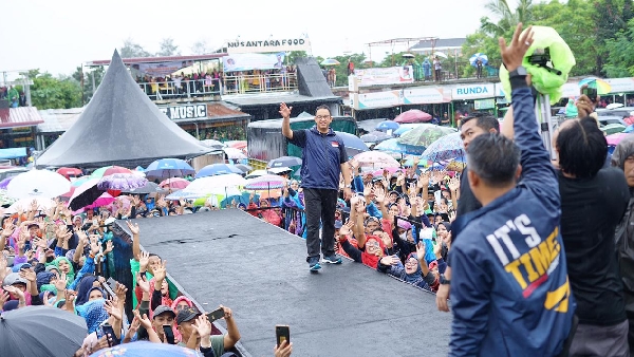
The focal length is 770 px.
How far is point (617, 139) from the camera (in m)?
12.793
